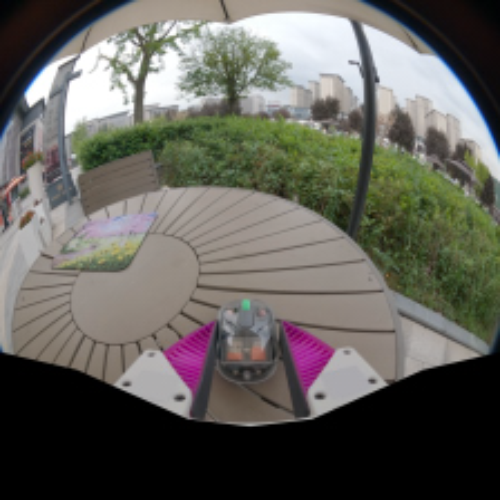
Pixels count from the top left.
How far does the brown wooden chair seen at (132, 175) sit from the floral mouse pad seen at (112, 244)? roughly 79.5 cm
